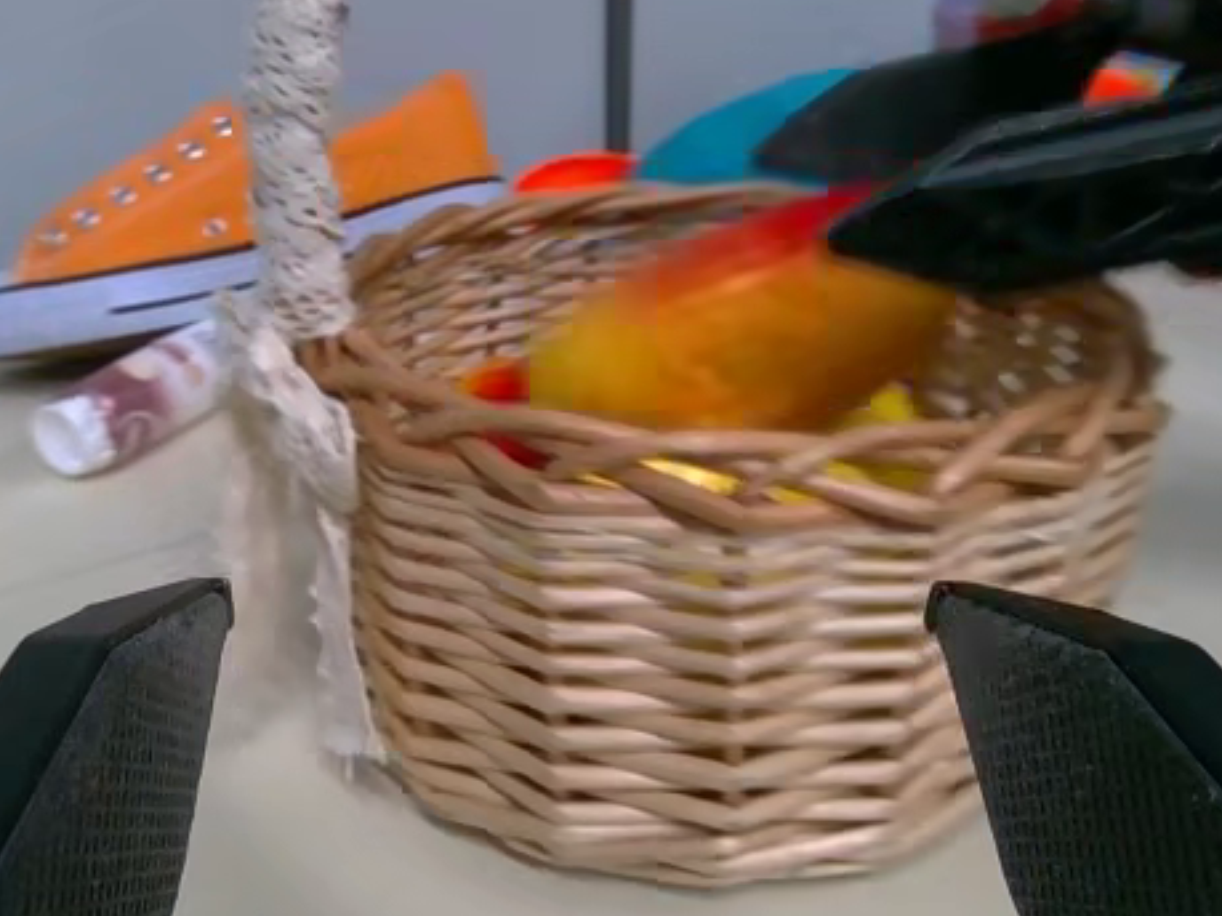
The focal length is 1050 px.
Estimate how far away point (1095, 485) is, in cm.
19.1
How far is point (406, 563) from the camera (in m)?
0.202
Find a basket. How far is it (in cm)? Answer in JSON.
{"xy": [661, 672], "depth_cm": 18.9}
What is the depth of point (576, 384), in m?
0.262
